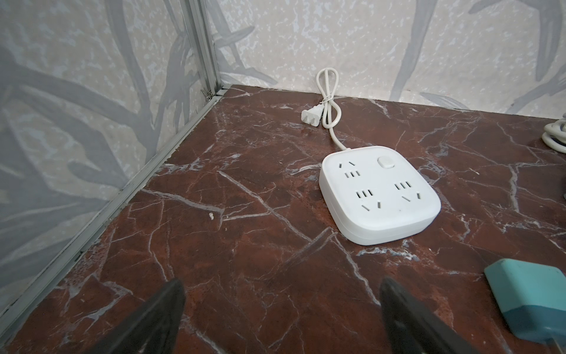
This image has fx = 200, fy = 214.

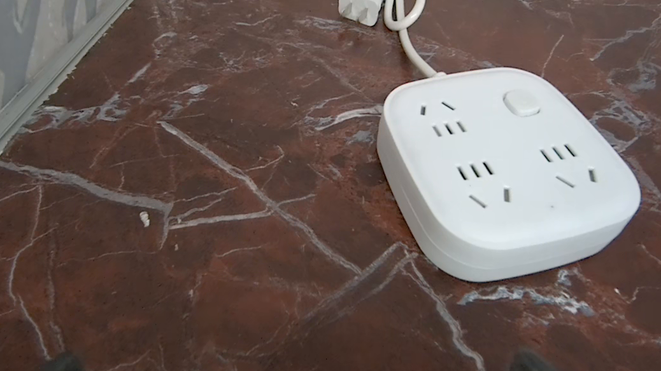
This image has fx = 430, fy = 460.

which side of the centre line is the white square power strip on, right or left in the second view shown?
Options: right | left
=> right
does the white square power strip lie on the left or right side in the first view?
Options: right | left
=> right
